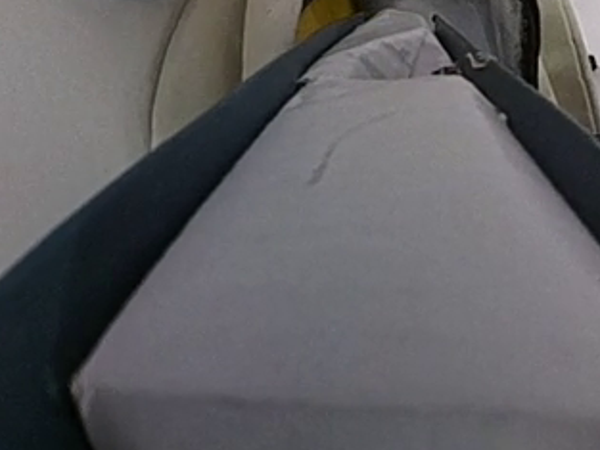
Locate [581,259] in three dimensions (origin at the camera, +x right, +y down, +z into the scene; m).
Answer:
(0.028, 0.003, 0.060)

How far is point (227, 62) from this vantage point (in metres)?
0.259

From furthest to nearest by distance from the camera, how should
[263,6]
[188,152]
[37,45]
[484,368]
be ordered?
[263,6] > [37,45] > [188,152] > [484,368]

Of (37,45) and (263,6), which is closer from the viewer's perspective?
(37,45)

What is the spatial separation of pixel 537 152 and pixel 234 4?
0.211 metres

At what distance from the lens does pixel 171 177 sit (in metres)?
0.074

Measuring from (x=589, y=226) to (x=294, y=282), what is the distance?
32mm

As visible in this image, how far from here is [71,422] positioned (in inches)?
2.20

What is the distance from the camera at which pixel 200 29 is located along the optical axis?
257mm

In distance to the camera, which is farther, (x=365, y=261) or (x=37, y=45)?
(x=37, y=45)

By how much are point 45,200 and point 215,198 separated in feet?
0.534

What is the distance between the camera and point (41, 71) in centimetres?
21.0

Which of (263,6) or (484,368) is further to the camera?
(263,6)

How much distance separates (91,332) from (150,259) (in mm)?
11

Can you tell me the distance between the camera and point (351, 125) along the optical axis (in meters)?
0.085

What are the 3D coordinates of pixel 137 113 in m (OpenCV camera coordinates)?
(-0.063, -0.044, 0.247)

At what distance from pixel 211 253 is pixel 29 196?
170 millimetres

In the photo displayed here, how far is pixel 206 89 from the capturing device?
0.255 m

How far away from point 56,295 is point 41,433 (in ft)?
0.041

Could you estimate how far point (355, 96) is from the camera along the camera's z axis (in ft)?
0.304

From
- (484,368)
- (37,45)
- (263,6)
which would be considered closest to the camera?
(484,368)

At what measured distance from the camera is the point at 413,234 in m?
0.065

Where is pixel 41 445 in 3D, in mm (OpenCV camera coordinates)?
(-23, 19, 52)
